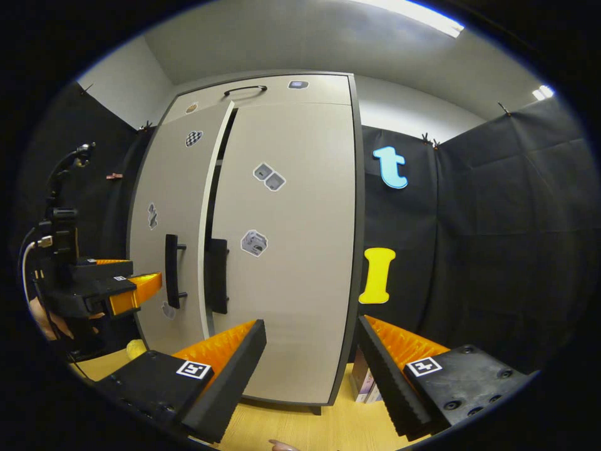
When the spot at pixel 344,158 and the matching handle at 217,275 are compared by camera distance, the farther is the spot at pixel 344,158.
